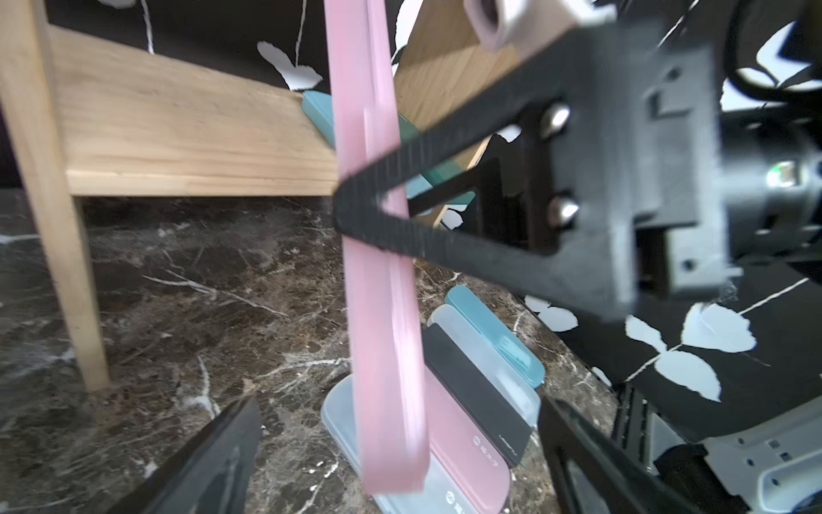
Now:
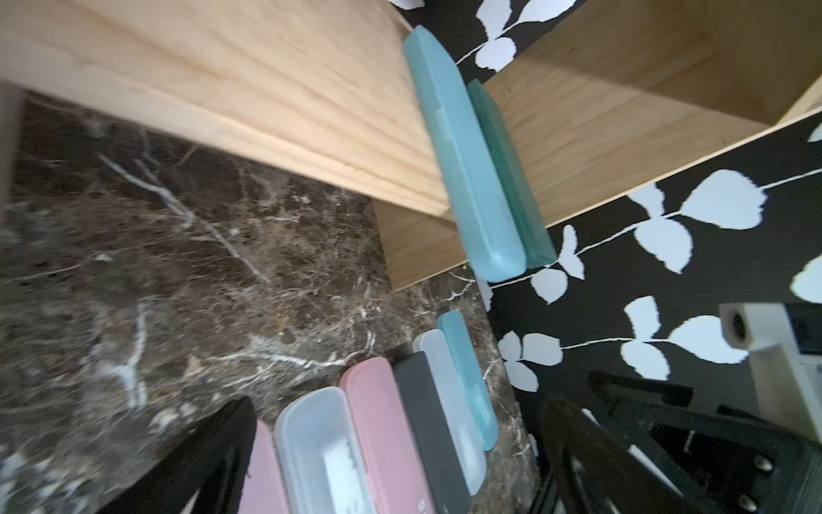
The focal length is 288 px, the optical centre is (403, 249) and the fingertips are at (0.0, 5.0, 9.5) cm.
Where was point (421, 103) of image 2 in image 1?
[322, 134]
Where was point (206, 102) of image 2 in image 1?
[176, 171]
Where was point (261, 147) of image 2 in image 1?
[212, 183]
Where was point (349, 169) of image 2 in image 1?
[269, 181]
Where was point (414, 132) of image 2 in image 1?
[318, 151]
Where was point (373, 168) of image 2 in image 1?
[287, 176]
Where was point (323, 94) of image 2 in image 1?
[241, 151]
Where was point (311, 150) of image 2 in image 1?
[240, 177]
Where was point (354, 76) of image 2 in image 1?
[262, 136]
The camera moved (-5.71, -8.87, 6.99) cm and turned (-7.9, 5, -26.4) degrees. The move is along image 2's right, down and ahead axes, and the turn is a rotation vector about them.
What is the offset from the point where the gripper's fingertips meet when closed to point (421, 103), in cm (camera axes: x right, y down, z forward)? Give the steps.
In image 1: (322, 134)
Lens distortion: small, but non-square pixels can throw off triangulation
Estimated depth ≈ 22.2 cm
Right of the camera ≈ 1.4 cm
Down from the camera ≈ -10.6 cm
From the fingertips = (right, down, depth) - fingertips = (1.4, -10.6, 22.2) - (0.0, 5.0, 9.5) = (1.4, -15.6, 12.7) cm
Would closing now pinch that exact spot? no
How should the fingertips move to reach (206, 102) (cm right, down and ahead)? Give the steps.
In image 1: (176, 171)
Lens distortion: small
With the camera's turn undone = (176, 171) rotated by (7.9, -5, 26.4) degrees = (192, 4)
Disparity in y = 4 - 102 = -98 px
Pixels from centre = 4 - 249 = -245 px
Depth = (focal length * move down - pixels from centre * move ahead) / disparity = (288 * (-8.87) - (-245) * 6.99) / (-98) = (-2554.56 - (-1712.55)) / (-98) = -842.01 / (-98) = 8.6 cm
Right of the camera ≈ -5.9 cm
Down from the camera ≈ -4.1 cm
From the fingertips = (right, down, depth) - fingertips = (-5.9, -4.1, 8.6) - (0.0, 5.0, 9.5) = (-5.9, -9.1, -0.9) cm
Would closing now pinch that exact spot? no
